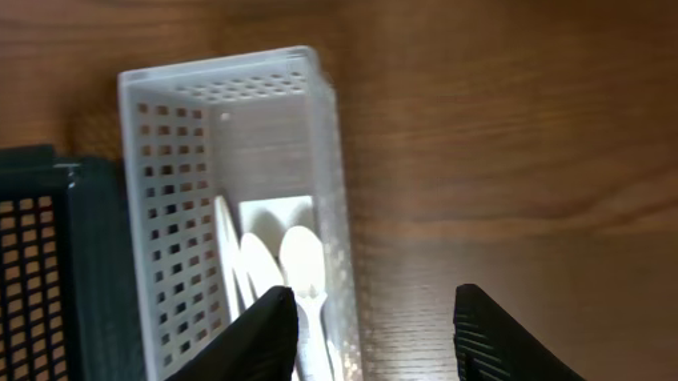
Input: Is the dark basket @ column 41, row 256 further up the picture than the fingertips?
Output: Yes
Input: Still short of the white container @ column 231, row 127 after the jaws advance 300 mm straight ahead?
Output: No
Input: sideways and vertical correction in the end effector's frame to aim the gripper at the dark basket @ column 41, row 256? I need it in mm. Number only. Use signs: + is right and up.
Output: [-249, -130]
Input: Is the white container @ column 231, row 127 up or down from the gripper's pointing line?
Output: down
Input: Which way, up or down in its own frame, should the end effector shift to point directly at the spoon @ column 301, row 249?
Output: down
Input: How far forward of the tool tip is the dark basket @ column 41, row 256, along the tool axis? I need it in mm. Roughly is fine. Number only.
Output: 192
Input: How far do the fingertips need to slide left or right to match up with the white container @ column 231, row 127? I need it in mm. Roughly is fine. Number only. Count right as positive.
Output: -109
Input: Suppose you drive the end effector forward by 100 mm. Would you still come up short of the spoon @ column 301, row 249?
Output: Yes
